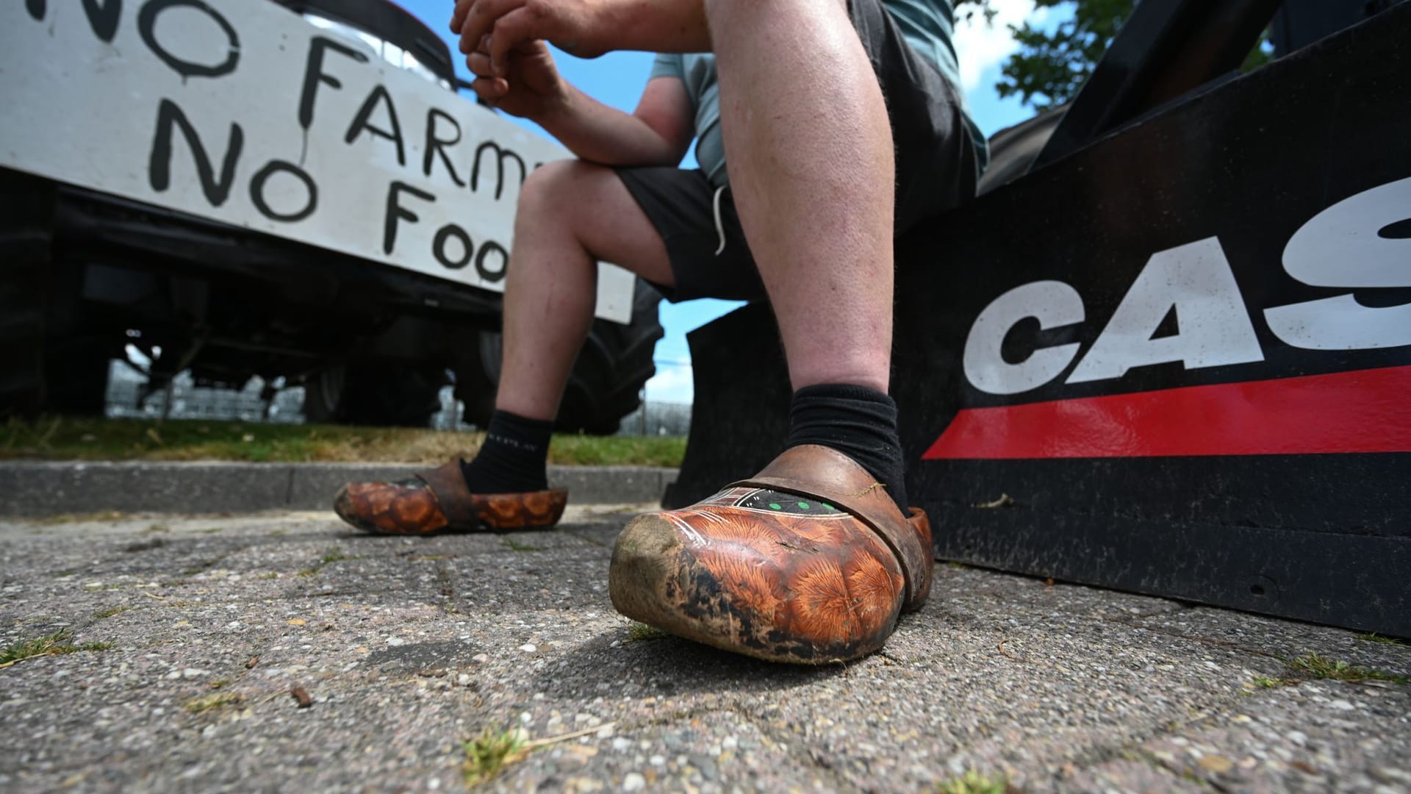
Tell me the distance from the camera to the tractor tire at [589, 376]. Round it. About 213 centimeters.
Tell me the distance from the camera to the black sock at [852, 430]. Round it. About 60 centimeters.
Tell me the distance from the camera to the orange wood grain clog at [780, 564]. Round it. About 50 centimeters.
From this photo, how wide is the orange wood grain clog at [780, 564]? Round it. About 13 centimeters.
